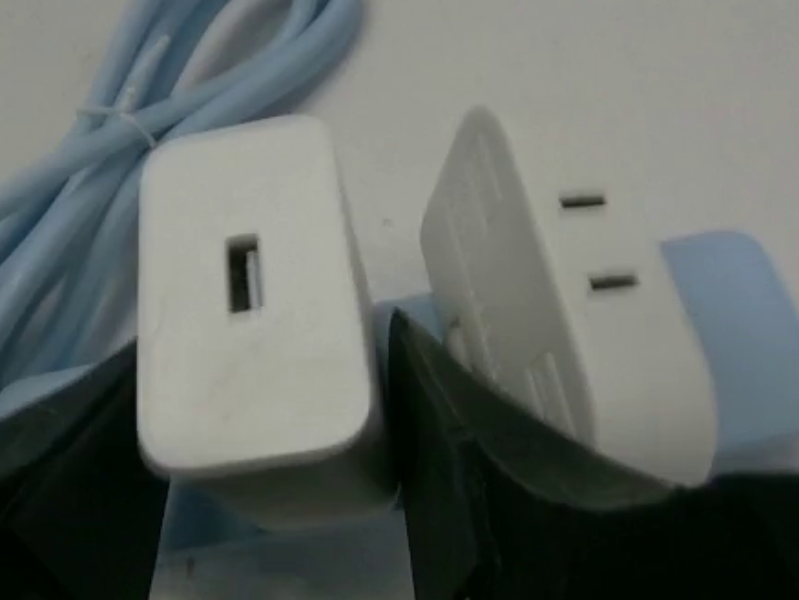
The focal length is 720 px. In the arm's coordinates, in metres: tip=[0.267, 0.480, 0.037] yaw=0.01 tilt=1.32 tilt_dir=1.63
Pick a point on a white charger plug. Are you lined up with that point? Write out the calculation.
White charger plug: at (256, 369)
Going straight down, the gripper lands at: (284, 340)
Gap right in the picture ≈ 0.011 m (measured parallel to the ground, though from here the point appears left of the landing spot)
Gap up in the picture ≈ -0.022 m
Picture right, in the arm's axes = (cos(yaw), sin(yaw)) = (cos(0.01), sin(0.01)) = (1.000, 0.010)
Picture up, in the arm's axes = (-sin(yaw), cos(yaw)) = (-0.010, 1.000)
Move = gap right × picture right + gap up × picture up = 0.011 × (1.000, 0.010) + (-0.022) × (-0.010, 1.000) = (0.011, -0.022) m
Goal = tip + move = (0.267, 0.480) + (0.011, -0.022) = (0.278, 0.458) m
Length of the move = √(0.011² + (-0.022)²) = 0.025 m
Lined up (within 0.02 m)? 0.025 ≥ 0.02, so no
